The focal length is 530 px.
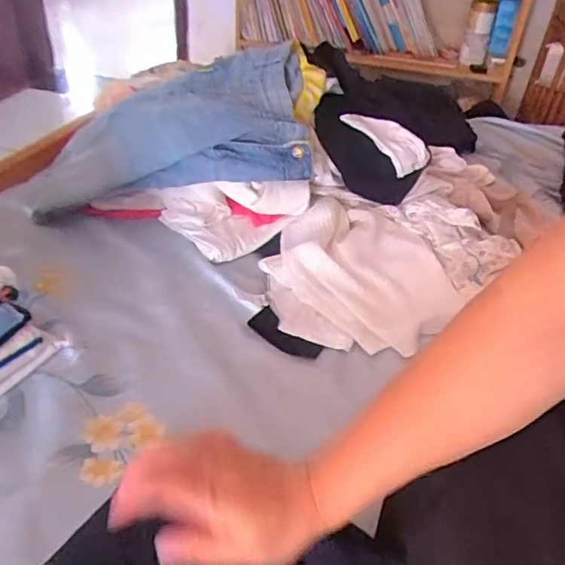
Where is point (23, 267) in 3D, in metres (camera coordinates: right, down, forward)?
(-0.324, -0.019, 0.659)

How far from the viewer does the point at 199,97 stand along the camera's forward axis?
75.9 centimetres

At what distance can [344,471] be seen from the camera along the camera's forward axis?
35.9cm

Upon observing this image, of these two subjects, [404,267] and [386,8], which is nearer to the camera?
[404,267]

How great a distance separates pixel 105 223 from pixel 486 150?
29.70 inches

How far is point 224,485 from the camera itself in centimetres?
35.7

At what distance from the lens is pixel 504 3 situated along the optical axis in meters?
1.512

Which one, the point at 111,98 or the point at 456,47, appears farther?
the point at 456,47

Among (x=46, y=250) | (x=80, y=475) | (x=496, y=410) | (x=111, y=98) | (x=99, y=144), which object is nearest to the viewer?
(x=496, y=410)

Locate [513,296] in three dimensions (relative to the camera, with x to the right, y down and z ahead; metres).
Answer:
(0.149, 0.009, 0.339)

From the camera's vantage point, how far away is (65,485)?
457 mm

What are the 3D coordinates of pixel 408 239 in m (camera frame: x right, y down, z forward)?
(0.183, -0.063, 0.764)

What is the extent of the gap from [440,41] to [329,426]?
1.409 m

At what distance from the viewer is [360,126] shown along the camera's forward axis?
0.825 meters

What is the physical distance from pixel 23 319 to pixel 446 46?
148.9 cm

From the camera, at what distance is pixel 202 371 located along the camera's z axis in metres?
0.578

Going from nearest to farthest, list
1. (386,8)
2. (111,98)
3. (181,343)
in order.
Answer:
(181,343), (111,98), (386,8)

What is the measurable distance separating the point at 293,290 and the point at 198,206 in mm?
222

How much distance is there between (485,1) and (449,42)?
144 mm

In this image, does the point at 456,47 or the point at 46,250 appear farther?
the point at 456,47

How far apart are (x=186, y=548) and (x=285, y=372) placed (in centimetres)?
25.9

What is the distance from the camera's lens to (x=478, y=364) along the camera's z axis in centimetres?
34.3

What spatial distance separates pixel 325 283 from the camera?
660mm
